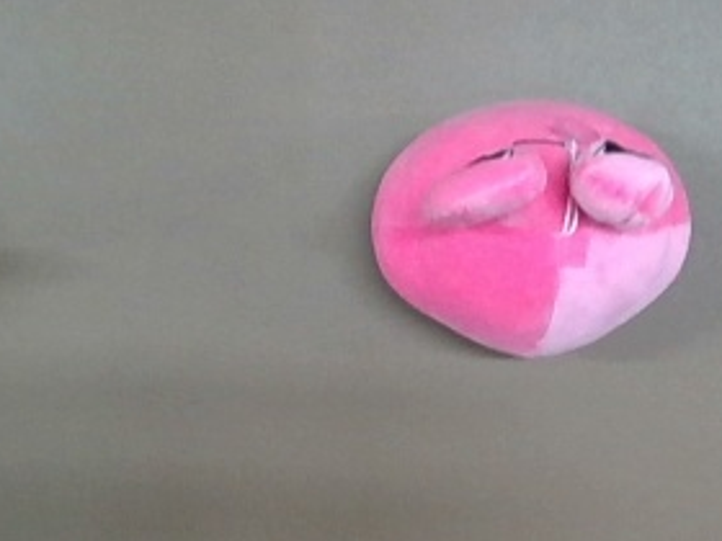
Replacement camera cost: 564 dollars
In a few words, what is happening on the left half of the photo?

Nothing, it's empty surface

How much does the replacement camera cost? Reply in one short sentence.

The replacement camera costs 564 dollars.

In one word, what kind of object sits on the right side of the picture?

Toy

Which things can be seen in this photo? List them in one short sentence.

A pink, rounded plush toy lies on a plain grey surface.

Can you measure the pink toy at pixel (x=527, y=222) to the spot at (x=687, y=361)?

0.216 metres

